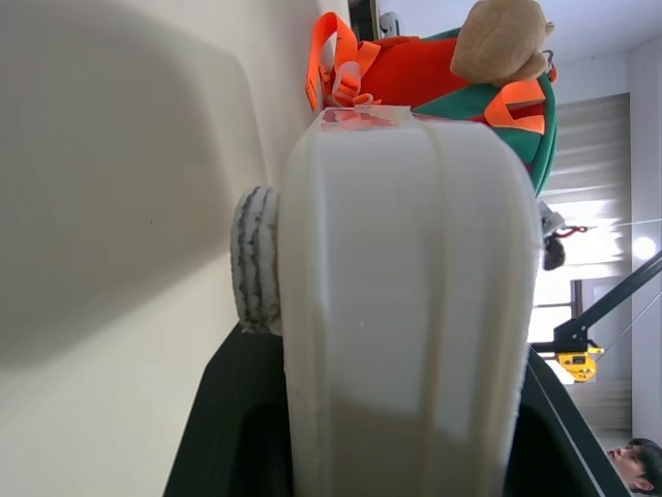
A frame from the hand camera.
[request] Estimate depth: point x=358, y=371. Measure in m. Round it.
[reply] 0.06 metres
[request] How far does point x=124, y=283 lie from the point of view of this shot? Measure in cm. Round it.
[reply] 12 centimetres
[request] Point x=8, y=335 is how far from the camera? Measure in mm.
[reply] 91 millimetres
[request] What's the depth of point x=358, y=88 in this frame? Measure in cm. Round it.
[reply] 38 centimetres
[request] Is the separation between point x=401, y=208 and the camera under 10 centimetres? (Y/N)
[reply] Y
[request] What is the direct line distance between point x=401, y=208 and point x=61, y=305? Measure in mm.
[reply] 93 millimetres
